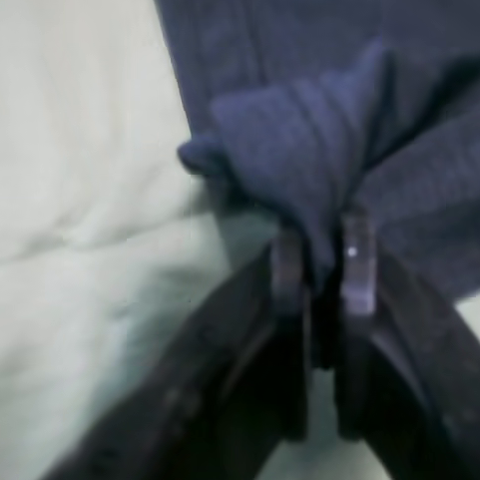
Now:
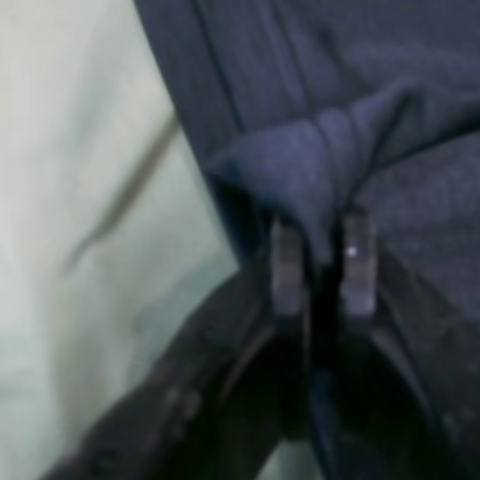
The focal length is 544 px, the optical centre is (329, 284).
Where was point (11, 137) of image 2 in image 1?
out of view
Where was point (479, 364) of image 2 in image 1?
on the gripper
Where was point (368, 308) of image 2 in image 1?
on the gripper
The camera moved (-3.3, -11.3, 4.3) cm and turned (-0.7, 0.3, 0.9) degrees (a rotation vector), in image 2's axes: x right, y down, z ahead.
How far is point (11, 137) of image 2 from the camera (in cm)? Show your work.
Match in image 1: out of view, so can't triangulate
Depth by eye ≈ 15.5 cm
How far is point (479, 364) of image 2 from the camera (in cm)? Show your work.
Match in image 1: it moves with the camera, so can't triangulate
Depth by eye ≈ 7.6 cm
